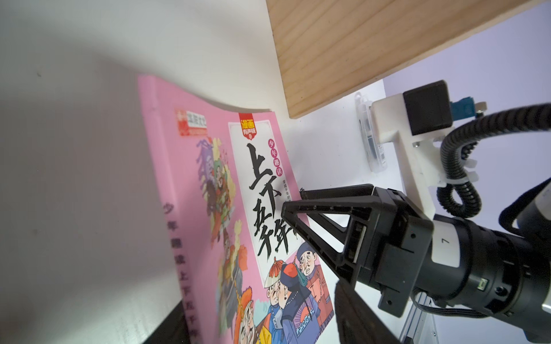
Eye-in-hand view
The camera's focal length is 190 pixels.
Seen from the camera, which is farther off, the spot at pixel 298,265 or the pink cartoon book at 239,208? The spot at pixel 298,265.
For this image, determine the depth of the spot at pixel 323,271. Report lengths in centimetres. 23.3 centimetres.
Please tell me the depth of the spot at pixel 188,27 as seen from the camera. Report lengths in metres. 0.158 metres.
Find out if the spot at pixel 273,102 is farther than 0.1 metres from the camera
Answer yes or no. Yes.
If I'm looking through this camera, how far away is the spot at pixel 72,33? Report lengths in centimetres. 11.0 centimetres.
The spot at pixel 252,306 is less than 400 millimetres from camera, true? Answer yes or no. Yes.
